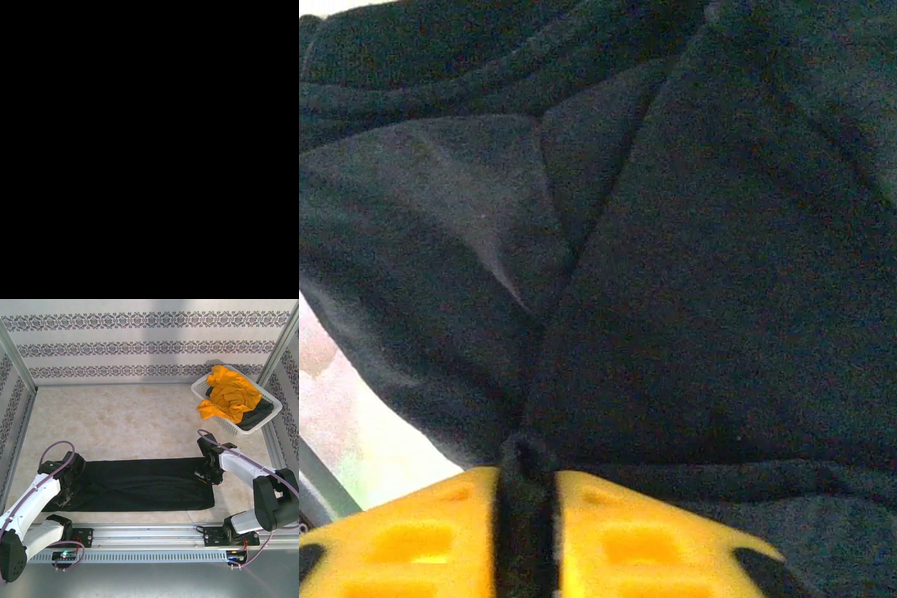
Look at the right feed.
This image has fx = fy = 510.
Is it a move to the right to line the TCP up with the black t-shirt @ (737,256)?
Yes

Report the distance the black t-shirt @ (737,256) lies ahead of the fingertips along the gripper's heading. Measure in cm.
4.8

